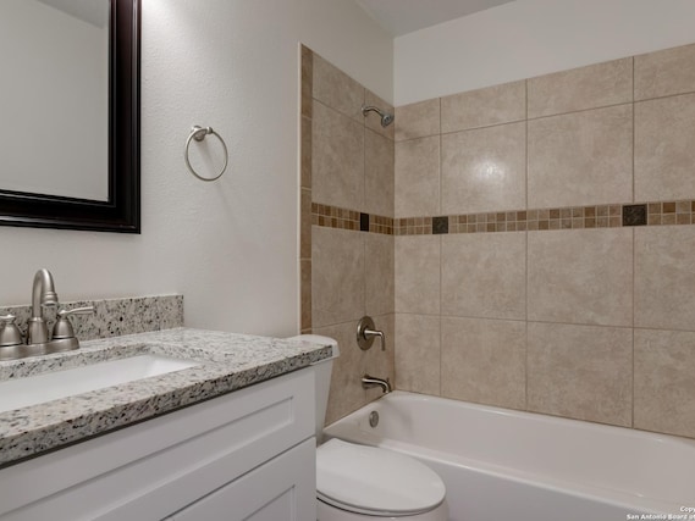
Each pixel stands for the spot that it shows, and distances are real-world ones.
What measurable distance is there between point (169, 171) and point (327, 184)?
2.76 feet

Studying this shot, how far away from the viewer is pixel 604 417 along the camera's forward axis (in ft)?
6.76

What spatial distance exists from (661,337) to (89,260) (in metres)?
2.21

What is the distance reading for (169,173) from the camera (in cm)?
132

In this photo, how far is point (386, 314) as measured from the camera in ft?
8.28

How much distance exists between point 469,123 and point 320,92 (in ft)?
2.82

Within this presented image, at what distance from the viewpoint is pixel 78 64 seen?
1111 millimetres

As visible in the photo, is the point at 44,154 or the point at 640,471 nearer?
the point at 44,154

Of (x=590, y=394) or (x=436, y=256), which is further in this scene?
(x=436, y=256)

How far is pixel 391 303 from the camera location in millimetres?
2578

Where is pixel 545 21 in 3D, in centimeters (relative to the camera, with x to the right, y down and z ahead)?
(97, -117, 220)

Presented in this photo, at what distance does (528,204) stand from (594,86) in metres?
0.60

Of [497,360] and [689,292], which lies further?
[497,360]

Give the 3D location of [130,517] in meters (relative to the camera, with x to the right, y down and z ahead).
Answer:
(-0.32, 0.38, 0.66)

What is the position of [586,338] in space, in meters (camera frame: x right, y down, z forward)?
(1.12, 0.36, 2.10)

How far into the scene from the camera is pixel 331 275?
2.05m

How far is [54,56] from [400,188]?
1839 millimetres

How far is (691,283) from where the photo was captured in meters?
1.91

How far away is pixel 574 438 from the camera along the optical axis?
2.04 meters

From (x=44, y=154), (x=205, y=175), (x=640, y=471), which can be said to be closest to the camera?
(x=44, y=154)

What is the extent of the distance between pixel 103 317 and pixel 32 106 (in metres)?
0.52

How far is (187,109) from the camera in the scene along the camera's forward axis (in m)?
1.38

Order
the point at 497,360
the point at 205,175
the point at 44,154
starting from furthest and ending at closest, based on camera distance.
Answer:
the point at 497,360
the point at 205,175
the point at 44,154
